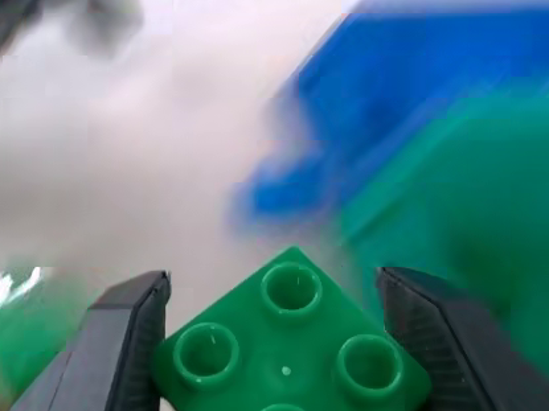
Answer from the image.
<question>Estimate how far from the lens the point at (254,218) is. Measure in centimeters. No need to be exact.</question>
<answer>26cm</answer>
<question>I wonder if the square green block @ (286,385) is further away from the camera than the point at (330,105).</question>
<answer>no</answer>
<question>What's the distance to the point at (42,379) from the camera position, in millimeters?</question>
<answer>65mm</answer>
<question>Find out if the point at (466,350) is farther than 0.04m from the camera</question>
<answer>yes</answer>
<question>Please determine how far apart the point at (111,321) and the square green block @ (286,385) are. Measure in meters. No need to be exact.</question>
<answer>0.03m</answer>
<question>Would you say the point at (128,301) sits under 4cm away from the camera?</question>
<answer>no</answer>
